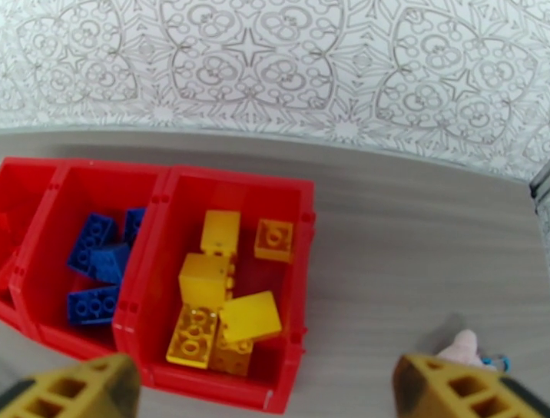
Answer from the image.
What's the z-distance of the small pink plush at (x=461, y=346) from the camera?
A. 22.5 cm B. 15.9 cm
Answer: A. 22.5 cm
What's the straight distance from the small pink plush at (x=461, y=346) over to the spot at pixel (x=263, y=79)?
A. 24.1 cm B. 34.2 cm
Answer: B. 34.2 cm
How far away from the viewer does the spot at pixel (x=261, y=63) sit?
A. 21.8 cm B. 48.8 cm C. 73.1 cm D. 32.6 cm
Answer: D. 32.6 cm
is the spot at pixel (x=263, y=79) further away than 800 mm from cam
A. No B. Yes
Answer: A. No
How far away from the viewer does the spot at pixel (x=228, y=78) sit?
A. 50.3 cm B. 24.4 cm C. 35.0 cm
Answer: C. 35.0 cm
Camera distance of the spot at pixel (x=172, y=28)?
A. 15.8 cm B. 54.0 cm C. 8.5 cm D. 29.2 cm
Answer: D. 29.2 cm
